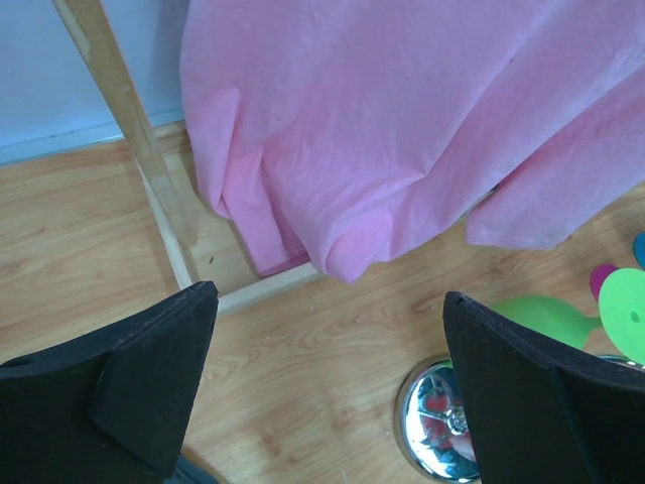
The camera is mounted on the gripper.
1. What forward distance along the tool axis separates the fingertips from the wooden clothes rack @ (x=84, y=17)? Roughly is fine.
That'd be 92 millimeters.
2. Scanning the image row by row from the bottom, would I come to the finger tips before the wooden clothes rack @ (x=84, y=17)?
Yes.
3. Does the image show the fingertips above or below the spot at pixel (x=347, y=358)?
In the image, the fingertips are above the spot at pixel (x=347, y=358).
